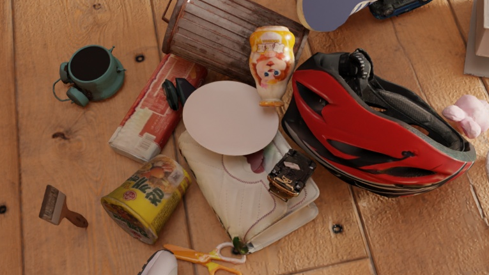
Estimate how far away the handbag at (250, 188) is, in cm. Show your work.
Edge pixels: (184, 130), (250, 253)
Physical size ≈ 20.3 cm
Size in pixels = √((250 − 184)² + (253 − 130)²) = 140 px
Focal length ≈ 590 px
Depth = focal length × physical size / size in pixels = 590 × 20.3 / 140 = 85.5 cm
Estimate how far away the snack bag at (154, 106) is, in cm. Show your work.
Edge pixels: (190, 61), (128, 157)
Physical size ≈ 18.5 cm
Size in pixels = √((190 − 128)² + (157 − 61)²) = 114 px
Depth = focal length × physical size / size in pixels = 590 × 18.5 / 114 = 95.7 cm
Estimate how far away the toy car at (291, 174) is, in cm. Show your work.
Edge pixels: (304, 154), (274, 194)
Physical size ≈ 6.5 cm
Size in pixels = √((304 − 274)² + (194 − 154)²) = 50 px
Depth = focal length × physical size / size in pixels = 590 × 6.5 / 50 = 76.7 cm
